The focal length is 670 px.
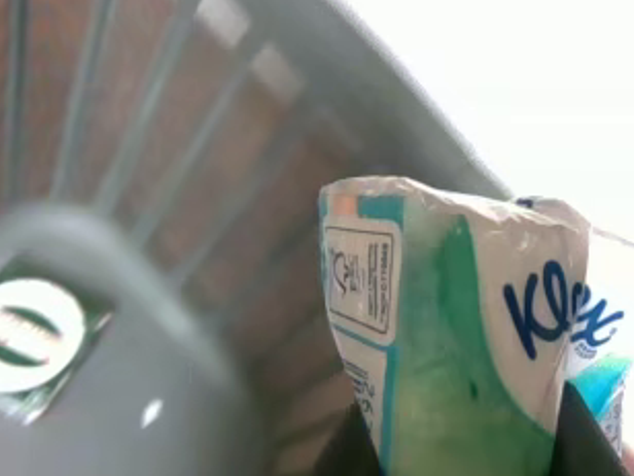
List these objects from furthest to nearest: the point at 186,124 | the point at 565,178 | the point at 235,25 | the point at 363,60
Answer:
1. the point at 565,178
2. the point at 186,124
3. the point at 235,25
4. the point at 363,60

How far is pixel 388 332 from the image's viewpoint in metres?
0.078

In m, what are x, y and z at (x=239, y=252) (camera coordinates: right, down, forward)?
(-0.041, 0.008, 0.391)

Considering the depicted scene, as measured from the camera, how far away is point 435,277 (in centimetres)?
7.4

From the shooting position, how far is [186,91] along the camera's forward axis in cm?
34.3

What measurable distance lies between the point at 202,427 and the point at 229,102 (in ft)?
0.692

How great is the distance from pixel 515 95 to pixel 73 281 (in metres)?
0.314

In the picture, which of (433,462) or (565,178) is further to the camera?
(565,178)

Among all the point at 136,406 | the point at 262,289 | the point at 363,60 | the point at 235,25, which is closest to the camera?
the point at 363,60

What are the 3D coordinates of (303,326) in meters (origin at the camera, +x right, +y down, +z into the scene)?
(-0.006, 0.050, 0.391)

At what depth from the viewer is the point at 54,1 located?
0.309 m

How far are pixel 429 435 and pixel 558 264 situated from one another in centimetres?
2.4

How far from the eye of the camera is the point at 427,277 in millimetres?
74

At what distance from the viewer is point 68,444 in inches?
16.07

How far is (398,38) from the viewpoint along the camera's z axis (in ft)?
1.630

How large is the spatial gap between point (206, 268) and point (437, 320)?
356mm

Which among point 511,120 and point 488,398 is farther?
point 511,120

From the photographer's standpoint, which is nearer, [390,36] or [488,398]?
[488,398]

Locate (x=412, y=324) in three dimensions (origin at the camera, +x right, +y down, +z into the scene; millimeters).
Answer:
(11, 10, 75)

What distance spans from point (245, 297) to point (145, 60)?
0.147 meters

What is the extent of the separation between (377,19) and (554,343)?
1.512ft

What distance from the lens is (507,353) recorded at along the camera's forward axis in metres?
0.073

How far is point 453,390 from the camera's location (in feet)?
0.242
